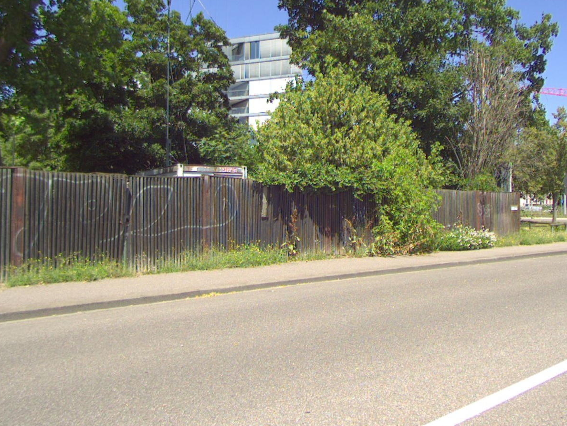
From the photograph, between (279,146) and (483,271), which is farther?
(279,146)

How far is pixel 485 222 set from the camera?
62.7ft

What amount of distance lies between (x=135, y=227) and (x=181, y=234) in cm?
108

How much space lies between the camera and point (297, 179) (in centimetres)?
1249

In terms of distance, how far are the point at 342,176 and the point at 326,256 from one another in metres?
2.50

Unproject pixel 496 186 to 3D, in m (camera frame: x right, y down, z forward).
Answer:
(8.85, -1.07, 19.94)

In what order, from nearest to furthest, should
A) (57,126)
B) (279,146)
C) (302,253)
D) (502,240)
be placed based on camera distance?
(302,253) → (279,146) → (502,240) → (57,126)

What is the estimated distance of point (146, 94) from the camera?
27.4 metres

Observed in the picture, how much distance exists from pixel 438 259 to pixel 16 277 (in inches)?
387

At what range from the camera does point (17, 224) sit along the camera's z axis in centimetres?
856

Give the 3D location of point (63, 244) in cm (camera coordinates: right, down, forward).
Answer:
(-429, 59, 904)

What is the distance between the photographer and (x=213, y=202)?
11.1 metres

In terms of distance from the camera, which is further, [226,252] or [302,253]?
[302,253]

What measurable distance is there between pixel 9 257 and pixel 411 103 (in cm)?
1848

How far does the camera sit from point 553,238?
20270 millimetres

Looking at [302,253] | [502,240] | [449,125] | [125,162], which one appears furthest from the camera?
[125,162]

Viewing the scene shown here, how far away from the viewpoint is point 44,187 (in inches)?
346

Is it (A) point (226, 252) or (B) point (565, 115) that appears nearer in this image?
(A) point (226, 252)

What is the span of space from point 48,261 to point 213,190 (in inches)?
153

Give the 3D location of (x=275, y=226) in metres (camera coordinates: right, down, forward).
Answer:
(-0.22, 0.33, 12.33)

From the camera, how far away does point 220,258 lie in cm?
1097

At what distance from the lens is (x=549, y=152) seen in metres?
35.5

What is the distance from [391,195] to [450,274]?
200 inches
